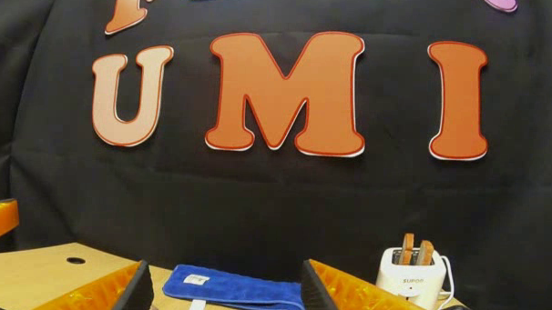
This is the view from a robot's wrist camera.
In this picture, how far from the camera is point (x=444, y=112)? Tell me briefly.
The depth is 51.9 cm.
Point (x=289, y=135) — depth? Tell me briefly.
Close to 58.4 cm.
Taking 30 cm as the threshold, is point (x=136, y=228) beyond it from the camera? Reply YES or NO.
YES
